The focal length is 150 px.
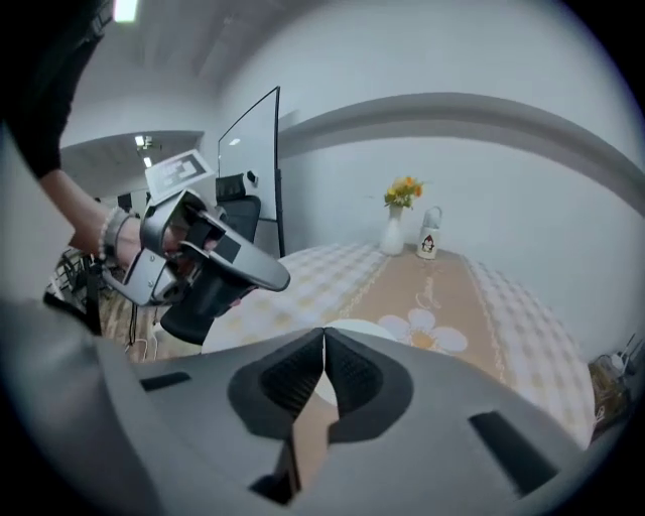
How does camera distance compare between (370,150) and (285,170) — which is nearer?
(370,150)

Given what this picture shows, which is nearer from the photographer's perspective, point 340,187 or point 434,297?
point 434,297

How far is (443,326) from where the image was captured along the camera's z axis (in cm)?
23.7

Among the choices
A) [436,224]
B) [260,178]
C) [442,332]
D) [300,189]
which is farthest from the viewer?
[300,189]

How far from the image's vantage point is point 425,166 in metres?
0.591

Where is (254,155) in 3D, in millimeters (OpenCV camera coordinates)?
(-452, -644, 855)

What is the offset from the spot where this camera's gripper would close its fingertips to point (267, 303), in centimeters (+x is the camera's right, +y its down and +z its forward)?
(-11.6, 6.0, 21.0)

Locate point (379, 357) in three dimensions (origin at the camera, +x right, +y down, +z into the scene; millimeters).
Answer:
(28, 52, 64)

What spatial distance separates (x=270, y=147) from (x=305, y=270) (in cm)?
76.0

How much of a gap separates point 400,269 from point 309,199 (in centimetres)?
81.4

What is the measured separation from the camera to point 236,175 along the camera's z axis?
2.587ft

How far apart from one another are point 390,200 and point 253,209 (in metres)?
0.708

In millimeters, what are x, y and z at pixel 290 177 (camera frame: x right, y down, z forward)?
(-251, -589, 1106)

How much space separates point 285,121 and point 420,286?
46.37 inches

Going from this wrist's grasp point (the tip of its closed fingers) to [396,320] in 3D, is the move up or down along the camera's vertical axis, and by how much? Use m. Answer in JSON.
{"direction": "down", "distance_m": 0.082}

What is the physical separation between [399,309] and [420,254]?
0.372 meters

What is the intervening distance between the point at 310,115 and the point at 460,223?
38.50 inches

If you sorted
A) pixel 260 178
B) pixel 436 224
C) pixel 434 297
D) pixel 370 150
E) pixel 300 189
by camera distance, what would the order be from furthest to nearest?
pixel 300 189 > pixel 260 178 > pixel 370 150 > pixel 436 224 > pixel 434 297

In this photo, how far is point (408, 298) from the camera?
332 mm

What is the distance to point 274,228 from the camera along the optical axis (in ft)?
3.650

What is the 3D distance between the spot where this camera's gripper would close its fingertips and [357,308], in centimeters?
22.9

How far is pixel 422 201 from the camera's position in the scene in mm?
652

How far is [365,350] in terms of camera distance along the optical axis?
0.237 feet

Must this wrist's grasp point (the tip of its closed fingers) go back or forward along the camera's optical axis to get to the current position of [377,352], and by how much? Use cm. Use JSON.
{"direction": "back", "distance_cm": 3.7}

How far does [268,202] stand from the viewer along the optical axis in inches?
34.77

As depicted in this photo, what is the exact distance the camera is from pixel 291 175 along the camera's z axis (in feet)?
3.588

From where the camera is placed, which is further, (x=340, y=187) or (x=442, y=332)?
(x=340, y=187)
